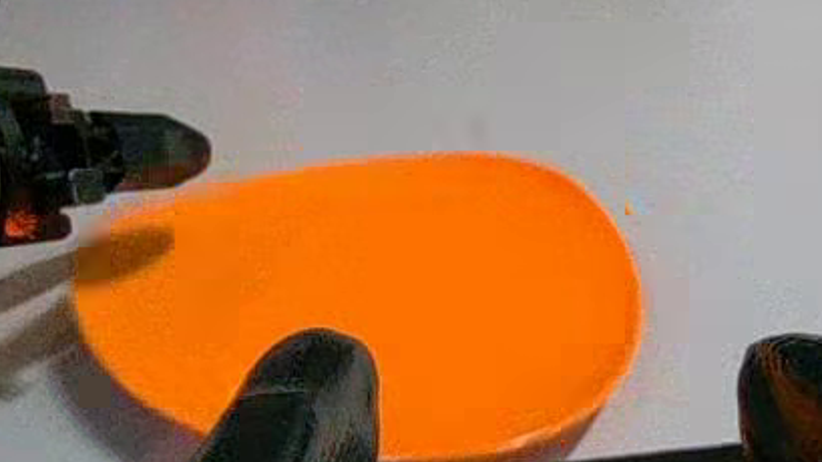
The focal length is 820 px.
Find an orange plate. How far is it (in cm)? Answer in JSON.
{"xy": [396, 282], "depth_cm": 34.8}
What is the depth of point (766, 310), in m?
0.330
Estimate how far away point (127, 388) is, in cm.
28.6
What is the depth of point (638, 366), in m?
0.301
